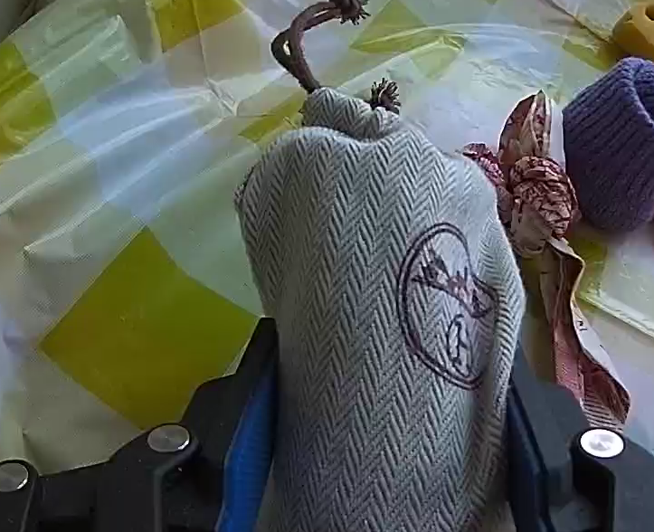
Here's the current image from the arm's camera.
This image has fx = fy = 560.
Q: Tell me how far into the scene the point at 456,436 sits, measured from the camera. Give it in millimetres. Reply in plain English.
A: The scene depth at the point at 456,436 is 89 millimeters.
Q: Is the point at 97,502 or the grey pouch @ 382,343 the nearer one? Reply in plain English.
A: In this photo, of the point at 97,502 and the grey pouch @ 382,343, the one closer to the camera is the point at 97,502.
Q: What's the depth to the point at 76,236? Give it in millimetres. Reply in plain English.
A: Relative to the camera, the point at 76,236 sits at a depth of 171 millimeters.
